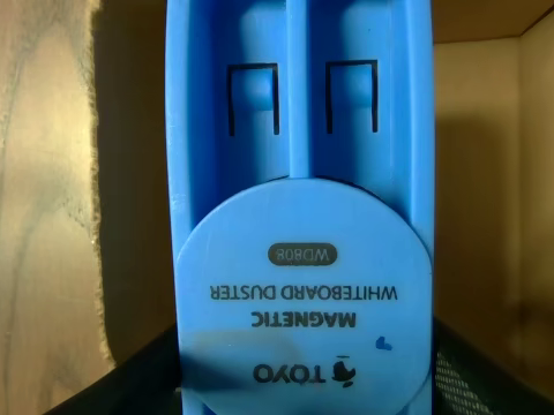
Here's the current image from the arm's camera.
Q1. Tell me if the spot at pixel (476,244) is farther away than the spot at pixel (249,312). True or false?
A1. True

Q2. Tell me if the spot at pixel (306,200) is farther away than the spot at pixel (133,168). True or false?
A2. False

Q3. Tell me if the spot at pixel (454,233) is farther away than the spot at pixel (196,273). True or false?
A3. True

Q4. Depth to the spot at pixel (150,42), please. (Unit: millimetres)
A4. 107 mm

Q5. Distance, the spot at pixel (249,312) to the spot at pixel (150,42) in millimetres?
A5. 80 mm

